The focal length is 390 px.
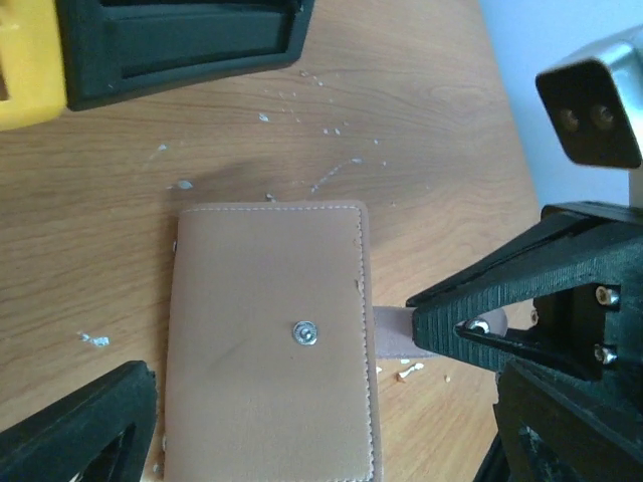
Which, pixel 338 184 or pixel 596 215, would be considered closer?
pixel 596 215

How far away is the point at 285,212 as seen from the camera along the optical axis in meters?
0.16

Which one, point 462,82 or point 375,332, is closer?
point 375,332

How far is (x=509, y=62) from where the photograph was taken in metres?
0.64

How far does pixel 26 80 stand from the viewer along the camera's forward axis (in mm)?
102

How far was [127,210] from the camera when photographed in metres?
0.15

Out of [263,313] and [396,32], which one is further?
[396,32]

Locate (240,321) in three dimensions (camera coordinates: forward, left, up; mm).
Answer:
(147, 29, -30)

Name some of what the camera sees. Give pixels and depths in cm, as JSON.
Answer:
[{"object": "metal snap", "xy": [304, 331], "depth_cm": 14.6}, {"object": "holder", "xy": [266, 341], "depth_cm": 14.4}]

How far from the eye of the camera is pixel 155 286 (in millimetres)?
155

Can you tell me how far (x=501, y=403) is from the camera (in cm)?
9.1

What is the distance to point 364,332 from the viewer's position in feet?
0.48

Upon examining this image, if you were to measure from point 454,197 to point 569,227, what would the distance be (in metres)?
0.24

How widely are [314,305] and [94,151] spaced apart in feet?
0.34

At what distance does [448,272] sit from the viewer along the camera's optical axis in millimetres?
341

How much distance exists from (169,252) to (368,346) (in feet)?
0.29

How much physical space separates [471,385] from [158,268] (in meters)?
0.28

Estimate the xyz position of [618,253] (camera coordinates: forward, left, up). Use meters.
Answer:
(0.122, -0.094, -0.004)
